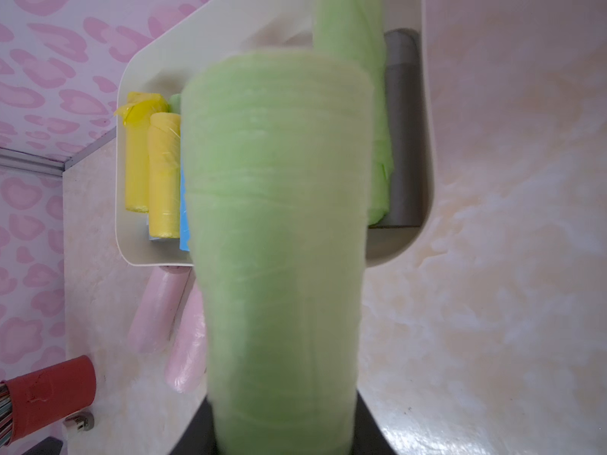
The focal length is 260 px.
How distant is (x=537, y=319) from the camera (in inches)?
8.05

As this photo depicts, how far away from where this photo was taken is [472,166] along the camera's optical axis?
22.4cm

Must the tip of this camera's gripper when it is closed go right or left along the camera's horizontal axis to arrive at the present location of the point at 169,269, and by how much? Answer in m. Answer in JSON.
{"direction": "left", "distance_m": 0.168}

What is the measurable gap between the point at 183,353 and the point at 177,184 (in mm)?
190

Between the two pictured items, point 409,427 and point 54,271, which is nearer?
point 409,427

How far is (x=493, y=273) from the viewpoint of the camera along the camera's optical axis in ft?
0.709

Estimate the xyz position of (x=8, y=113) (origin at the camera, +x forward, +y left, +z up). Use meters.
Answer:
(0.406, 0.534, 0.192)

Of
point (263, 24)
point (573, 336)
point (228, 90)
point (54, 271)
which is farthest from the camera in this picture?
point (54, 271)

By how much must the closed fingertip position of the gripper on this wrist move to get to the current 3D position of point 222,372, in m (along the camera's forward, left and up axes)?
(-0.034, 0.010, 0.018)

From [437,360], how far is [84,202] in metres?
0.667

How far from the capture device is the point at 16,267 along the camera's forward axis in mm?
514

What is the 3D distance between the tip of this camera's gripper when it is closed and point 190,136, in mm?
82

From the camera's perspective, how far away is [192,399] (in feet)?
1.131

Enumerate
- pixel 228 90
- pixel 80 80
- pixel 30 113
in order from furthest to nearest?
pixel 30 113
pixel 80 80
pixel 228 90

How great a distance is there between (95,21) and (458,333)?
504 mm

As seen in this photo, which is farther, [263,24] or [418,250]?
[263,24]

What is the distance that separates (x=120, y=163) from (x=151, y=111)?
3.22 inches

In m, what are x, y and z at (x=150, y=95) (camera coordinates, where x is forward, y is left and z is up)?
(0.292, 0.186, 0.149)

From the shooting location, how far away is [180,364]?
0.975 feet

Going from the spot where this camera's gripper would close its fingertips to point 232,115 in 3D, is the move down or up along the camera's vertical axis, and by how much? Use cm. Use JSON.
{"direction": "up", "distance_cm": 7.4}

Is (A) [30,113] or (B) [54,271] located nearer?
(A) [30,113]

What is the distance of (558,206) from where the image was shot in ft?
0.665

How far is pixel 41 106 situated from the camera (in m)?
0.403

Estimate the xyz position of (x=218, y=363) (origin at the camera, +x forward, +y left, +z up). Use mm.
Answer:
(61, 21, -32)

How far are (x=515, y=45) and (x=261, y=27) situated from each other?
233 millimetres

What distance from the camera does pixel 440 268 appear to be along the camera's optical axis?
0.756ft

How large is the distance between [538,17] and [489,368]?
0.252 metres
